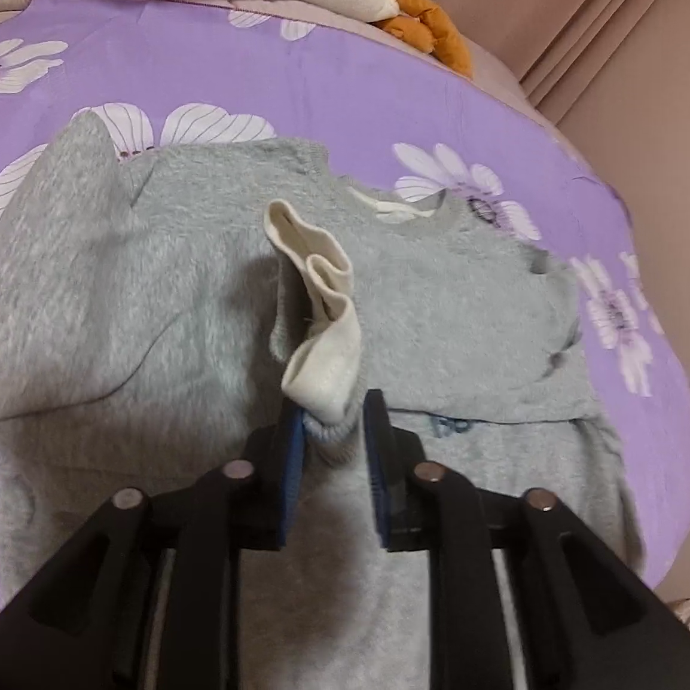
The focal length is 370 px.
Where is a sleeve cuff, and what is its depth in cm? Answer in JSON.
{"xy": [318, 372], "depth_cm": 9.5}
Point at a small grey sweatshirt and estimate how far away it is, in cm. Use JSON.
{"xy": [146, 307], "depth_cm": 13.4}
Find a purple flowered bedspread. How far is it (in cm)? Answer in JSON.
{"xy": [276, 74], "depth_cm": 35.5}
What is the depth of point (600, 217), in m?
0.610
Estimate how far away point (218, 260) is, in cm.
16.3
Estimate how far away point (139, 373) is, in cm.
11.9
